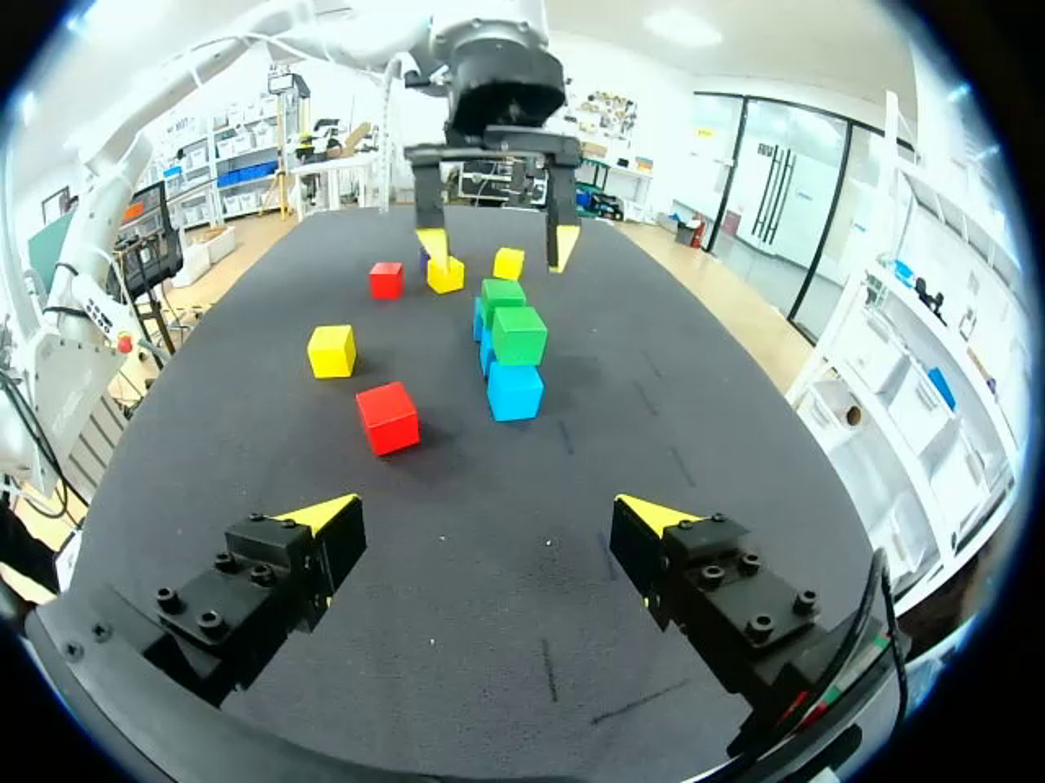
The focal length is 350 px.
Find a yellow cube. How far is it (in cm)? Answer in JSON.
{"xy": [332, 346], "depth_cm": 23.3}
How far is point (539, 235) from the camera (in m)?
0.567
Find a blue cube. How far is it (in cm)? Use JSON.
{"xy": [513, 390], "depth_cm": 22.3}
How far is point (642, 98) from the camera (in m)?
3.129
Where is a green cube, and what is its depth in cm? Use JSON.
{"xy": [520, 333], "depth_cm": 21.9}
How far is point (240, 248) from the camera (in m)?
2.371
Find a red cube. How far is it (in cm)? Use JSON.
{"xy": [386, 406], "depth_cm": 19.7}
